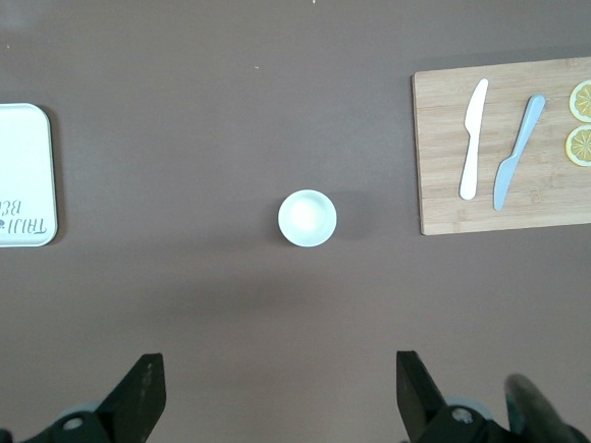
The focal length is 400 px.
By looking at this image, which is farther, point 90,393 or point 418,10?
point 90,393

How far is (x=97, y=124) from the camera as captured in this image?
1.999 ft

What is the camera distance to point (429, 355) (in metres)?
0.615

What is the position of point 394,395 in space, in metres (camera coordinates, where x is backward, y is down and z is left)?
(-0.624, 0.277, -0.158)

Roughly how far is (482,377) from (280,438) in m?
0.337

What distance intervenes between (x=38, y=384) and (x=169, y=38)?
596mm

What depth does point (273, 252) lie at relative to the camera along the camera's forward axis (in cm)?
61.3

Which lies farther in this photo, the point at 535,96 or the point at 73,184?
the point at 73,184

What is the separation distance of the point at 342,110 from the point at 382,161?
0.318 feet

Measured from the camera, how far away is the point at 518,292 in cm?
59.6

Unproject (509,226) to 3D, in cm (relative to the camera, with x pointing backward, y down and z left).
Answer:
(-57.2, 0.8, -31.7)

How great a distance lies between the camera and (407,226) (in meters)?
0.597

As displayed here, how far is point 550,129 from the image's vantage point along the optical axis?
554mm

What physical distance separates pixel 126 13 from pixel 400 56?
416 mm

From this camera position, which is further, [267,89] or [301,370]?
[301,370]

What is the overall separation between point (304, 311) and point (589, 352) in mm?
448

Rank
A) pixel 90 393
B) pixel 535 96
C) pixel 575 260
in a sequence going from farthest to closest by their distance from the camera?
pixel 90 393 → pixel 575 260 → pixel 535 96

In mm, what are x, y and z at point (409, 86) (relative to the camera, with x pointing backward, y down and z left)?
(-576, -201, -169)

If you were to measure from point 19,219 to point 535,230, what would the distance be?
800 millimetres

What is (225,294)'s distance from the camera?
0.624 m

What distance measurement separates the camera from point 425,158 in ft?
1.872

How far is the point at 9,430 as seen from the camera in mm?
668

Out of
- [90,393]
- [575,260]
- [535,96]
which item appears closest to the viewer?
[535,96]
